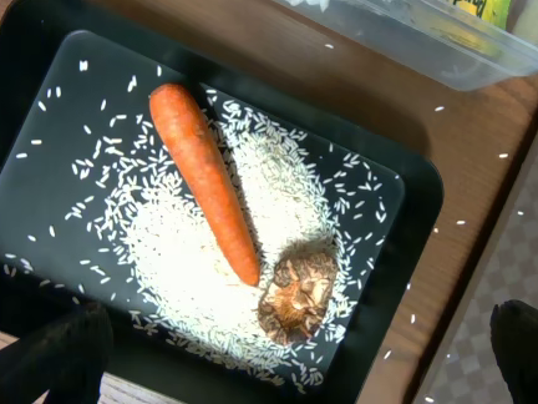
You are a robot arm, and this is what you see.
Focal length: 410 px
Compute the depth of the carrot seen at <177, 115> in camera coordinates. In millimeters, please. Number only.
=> 238
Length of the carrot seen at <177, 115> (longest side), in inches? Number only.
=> 5.2
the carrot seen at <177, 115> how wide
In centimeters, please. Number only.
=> 2.3
